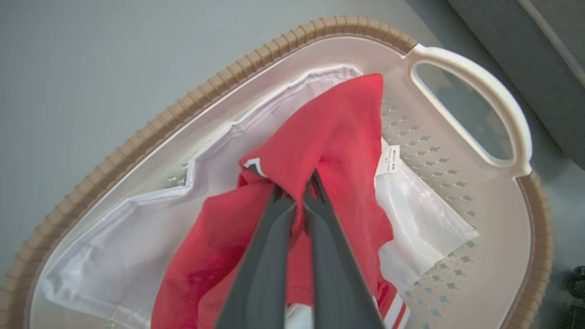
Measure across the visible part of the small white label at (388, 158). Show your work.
True size: about 3.1 cm
Edge pixels: (385, 173), (392, 145)
Apparent size = sqrt((392 - 385)^2 + (173 - 145)^2) = 29 px
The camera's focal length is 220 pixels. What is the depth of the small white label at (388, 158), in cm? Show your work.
Depth = focal length * true size / apparent size = 220 * 3.1 / 29 = 23.5 cm
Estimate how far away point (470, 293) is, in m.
0.173
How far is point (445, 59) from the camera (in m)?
0.144
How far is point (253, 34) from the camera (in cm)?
28.9
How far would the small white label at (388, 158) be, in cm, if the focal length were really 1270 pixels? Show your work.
Depth = focal length * true size / apparent size = 1270 * 3.1 / 29 = 135.8 cm
